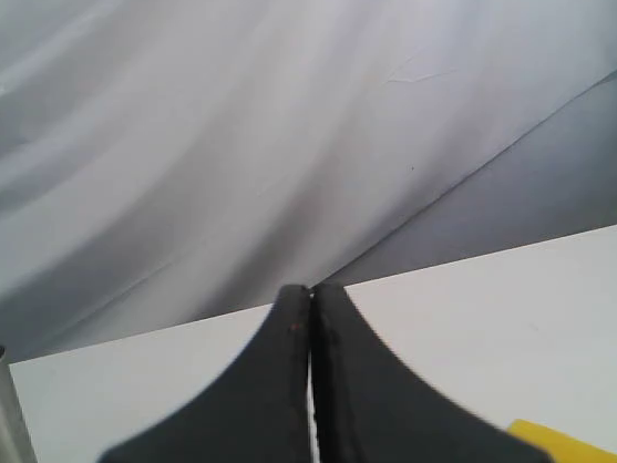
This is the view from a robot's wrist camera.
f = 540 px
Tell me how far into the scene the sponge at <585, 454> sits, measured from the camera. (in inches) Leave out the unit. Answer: 11
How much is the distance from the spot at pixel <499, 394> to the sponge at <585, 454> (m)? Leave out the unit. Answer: 0.07
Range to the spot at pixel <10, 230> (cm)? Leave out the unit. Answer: 68
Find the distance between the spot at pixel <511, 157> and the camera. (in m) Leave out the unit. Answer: 0.72
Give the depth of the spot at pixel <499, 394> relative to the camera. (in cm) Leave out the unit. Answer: 35
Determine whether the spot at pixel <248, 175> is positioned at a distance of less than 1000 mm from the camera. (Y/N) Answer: Y
